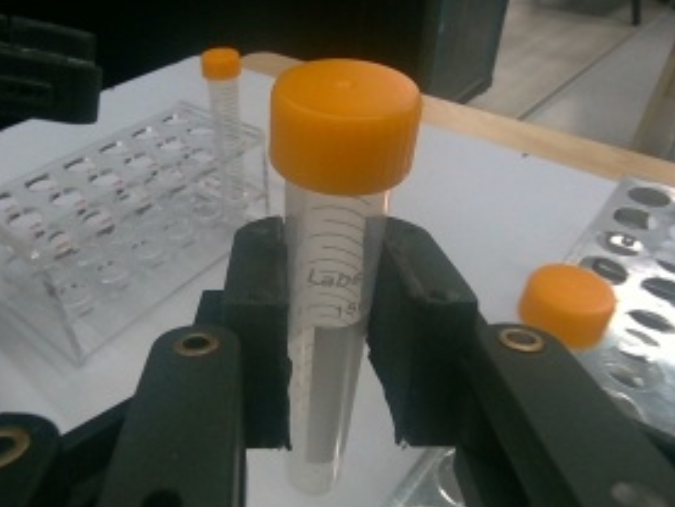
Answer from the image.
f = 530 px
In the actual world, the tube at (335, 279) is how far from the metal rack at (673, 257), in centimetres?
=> 20.9 centimetres
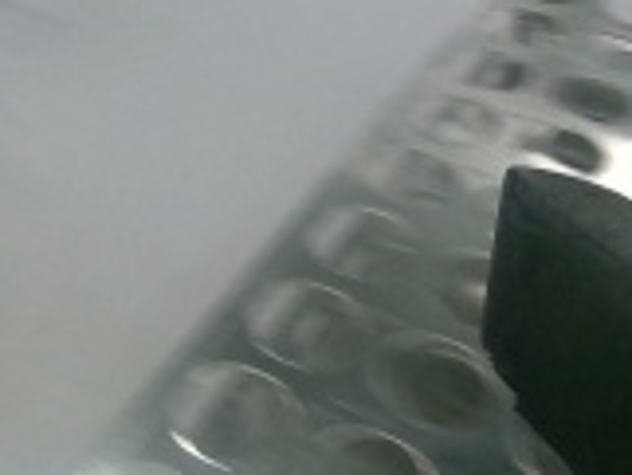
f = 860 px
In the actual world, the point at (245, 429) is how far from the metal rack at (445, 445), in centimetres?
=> 3.1 centimetres
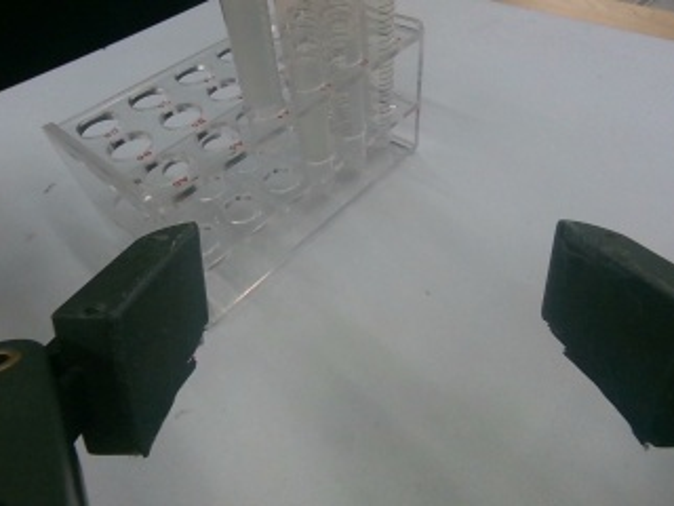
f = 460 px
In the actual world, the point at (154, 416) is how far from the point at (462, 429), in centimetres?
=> 12.1 centimetres
